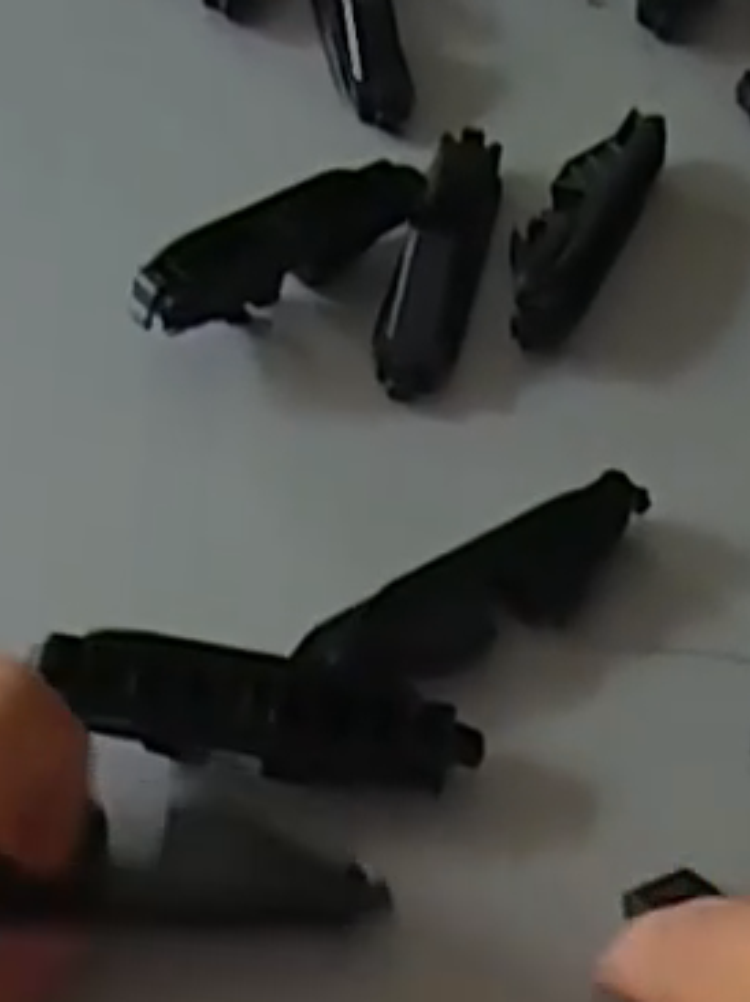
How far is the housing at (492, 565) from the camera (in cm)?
30.4
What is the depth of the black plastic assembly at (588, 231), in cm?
37.2
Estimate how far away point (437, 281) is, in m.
0.352
